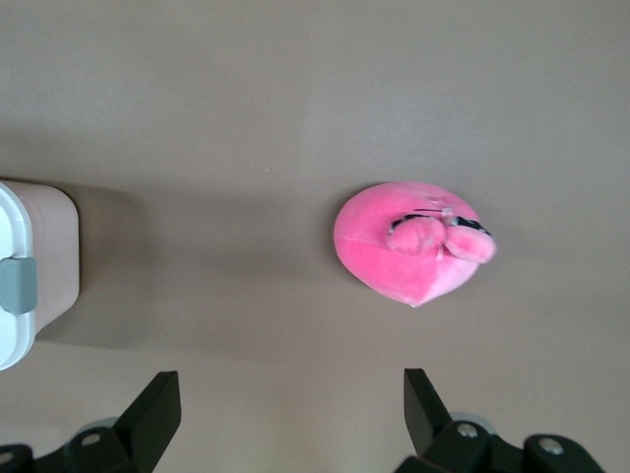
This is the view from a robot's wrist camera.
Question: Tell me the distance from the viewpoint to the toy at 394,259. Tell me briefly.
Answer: I'd say 16.8 in.

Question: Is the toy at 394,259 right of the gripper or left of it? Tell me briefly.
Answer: The answer is right.

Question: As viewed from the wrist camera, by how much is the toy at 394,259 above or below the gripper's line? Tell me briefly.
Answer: Jog 0.2 in up.

